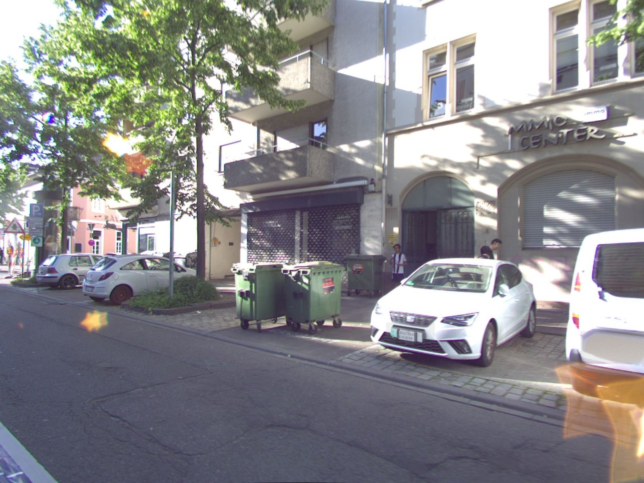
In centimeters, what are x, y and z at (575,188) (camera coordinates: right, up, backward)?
(647, 132, -1064)

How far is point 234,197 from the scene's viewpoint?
18337 mm

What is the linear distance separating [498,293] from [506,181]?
6023mm

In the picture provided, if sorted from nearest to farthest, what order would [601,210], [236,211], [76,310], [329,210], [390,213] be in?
1. [601,210]
2. [76,310]
3. [390,213]
4. [329,210]
5. [236,211]

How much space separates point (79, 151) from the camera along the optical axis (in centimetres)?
1674

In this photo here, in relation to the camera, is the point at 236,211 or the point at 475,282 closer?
the point at 475,282

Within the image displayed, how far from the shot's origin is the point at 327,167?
14.6m

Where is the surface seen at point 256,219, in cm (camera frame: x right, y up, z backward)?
(-284, 94, -1728)

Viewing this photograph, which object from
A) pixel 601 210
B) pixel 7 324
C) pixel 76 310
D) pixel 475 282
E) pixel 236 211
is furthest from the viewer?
pixel 236 211

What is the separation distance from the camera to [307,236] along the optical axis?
1550cm

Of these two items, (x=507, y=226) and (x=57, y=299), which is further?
(x=57, y=299)

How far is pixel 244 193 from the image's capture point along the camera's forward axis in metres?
17.3

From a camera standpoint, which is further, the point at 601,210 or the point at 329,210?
the point at 329,210

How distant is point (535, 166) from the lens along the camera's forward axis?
429 inches

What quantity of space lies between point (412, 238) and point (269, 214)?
6.01 m

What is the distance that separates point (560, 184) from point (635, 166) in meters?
1.60

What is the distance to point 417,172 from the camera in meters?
12.8

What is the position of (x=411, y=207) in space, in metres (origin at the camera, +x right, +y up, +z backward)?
(2.91, 1.09, -13.28)

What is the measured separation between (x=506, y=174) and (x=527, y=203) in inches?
37.5

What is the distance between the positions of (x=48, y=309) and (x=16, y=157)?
28.2 ft

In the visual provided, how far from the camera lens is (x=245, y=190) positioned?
16.3 metres

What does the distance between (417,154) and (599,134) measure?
15.1 ft

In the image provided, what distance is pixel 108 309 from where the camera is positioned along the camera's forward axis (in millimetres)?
11349
